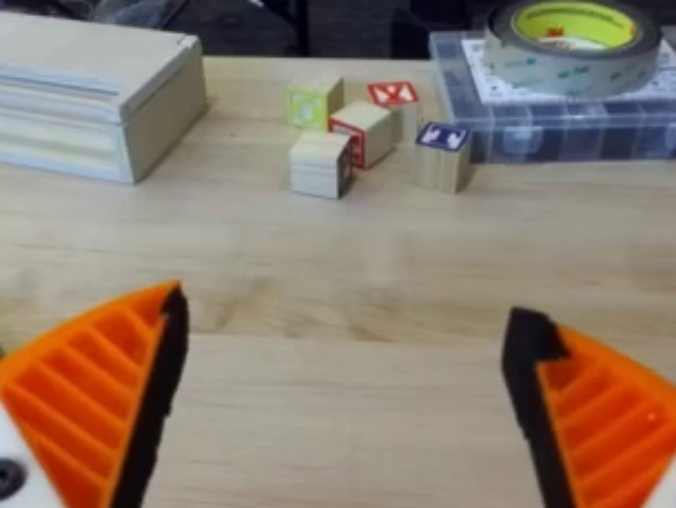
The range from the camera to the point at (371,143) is 51.0cm.
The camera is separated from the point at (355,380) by 38.1cm.
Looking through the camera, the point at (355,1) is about 303.2cm away.
